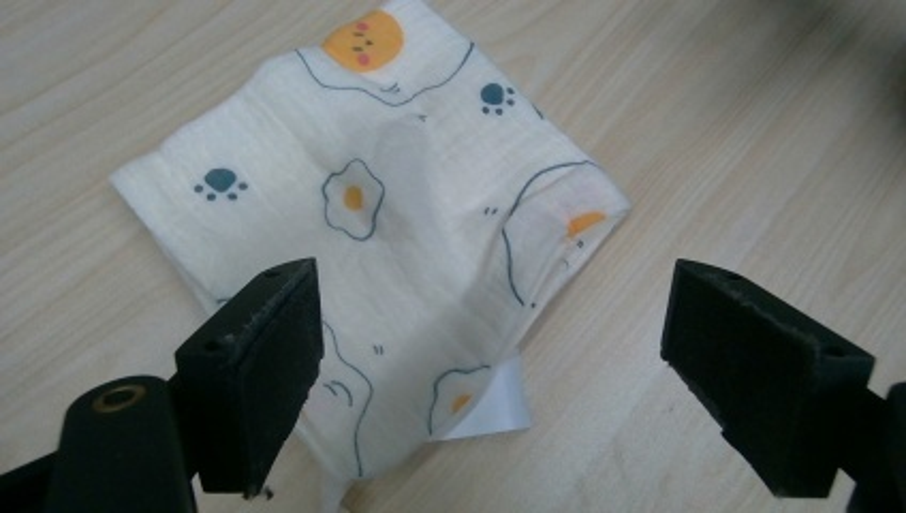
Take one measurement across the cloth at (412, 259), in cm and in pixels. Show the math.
Real span ≈ 17.2 cm
Opposite edges: (281, 57), (522, 428)
Span in pixels = √((522 - 281)² + (428 - 57)²) = 442 px
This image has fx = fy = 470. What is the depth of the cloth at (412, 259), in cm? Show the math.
Distance = focal length × real span / span in pixels = 470 × 17.2 / 442 = 18.3 cm
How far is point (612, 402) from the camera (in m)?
0.176
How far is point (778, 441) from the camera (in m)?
0.070
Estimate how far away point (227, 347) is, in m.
0.066
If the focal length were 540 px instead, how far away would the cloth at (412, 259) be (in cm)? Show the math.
Distance = focal length × real span / span in pixels = 540 × 17.2 / 442 = 21.0 cm
